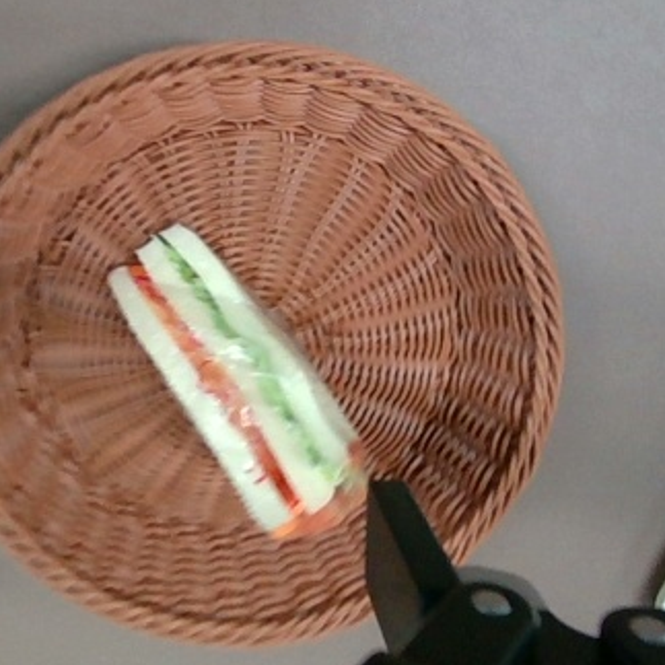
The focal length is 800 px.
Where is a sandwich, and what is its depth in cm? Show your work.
Location: (239, 383)
Edge pixels: (152, 239), (335, 523)
Size in the image = √((335 - 152)² + (523 - 239)²) = 338 px
True size ≈ 15.2 cm
Distance from the camera = focal length · true size / size in the image = 800 · 15.2 / 338 = 36.0 cm
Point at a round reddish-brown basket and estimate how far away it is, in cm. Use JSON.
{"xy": [13, 404], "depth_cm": 39.6}
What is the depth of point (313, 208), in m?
0.390
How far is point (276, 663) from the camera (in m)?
0.468
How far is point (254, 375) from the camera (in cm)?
34.2
